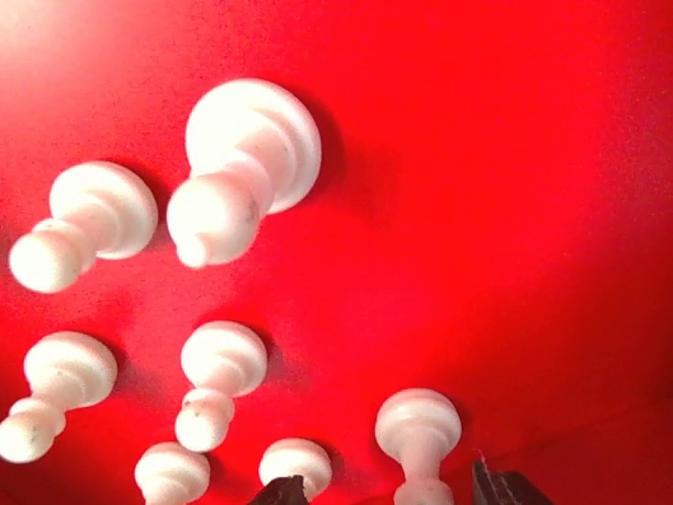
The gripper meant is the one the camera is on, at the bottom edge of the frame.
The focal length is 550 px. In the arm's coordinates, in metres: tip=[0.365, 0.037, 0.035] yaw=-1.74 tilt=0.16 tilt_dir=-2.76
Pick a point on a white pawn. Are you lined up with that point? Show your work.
White pawn: at (251, 127)
Spot straight below the gripper: (401, 504)
Error right in the image ≈ -0.018 m
Error up in the image ≈ 0.062 m
Image right, in the arm's axes = (cos(yaw), sin(yaw)) = (cos(-1.74), sin(-1.74)) = (-0.168, -0.986)
Image up, in the arm's axes = (-sin(yaw), cos(yaw)) = (0.986, -0.168)
Move = error right × image right + error up × image up = -0.018 × (-0.168, -0.986) + 0.062 × (0.986, -0.168) = (0.064, 0.007) m
New position = tip + move = (0.365, 0.037) + (0.064, 0.007) = (0.429, 0.044) m
Distance to move = √(0.064² + 0.007²) = 0.064 m
Lined up (within 0.02 m)? 0.064 ≥ 0.02, so no
